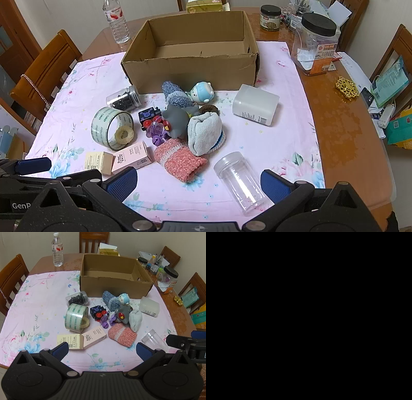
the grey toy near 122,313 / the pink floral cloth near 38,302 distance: 0.34m
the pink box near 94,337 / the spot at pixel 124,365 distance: 0.13m
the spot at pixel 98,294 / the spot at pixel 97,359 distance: 0.25m
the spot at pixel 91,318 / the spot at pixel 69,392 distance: 0.32m
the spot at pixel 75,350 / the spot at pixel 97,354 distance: 0.07m
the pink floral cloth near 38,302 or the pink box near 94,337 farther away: the pink floral cloth
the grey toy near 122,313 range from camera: 0.30m
